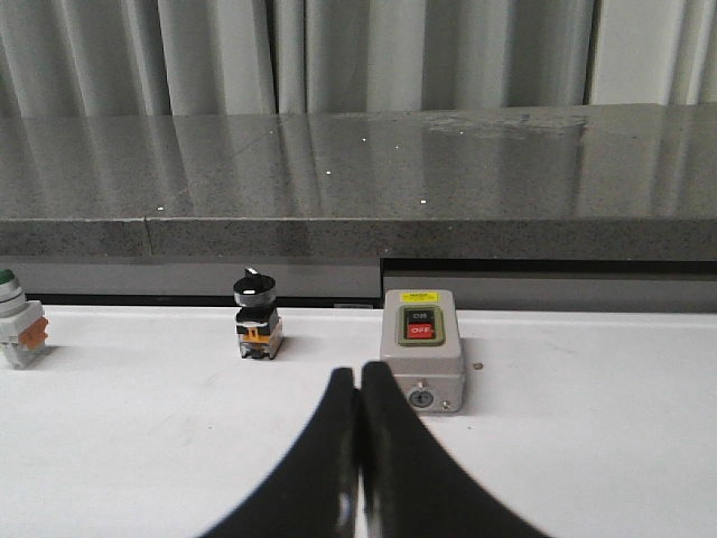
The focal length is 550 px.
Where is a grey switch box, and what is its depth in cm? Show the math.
Pixel: (421, 353)
Opposite edges: (380, 350), (461, 350)
Span in the image = 461 - 380 = 81 px
Actual span ~ 5.6 cm
Distance from the camera = focal length * actual span / span in the image = 550 * 5.6 / 81 = 38.0 cm
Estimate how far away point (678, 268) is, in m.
0.496
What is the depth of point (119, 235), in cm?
53.0
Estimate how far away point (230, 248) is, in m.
0.521
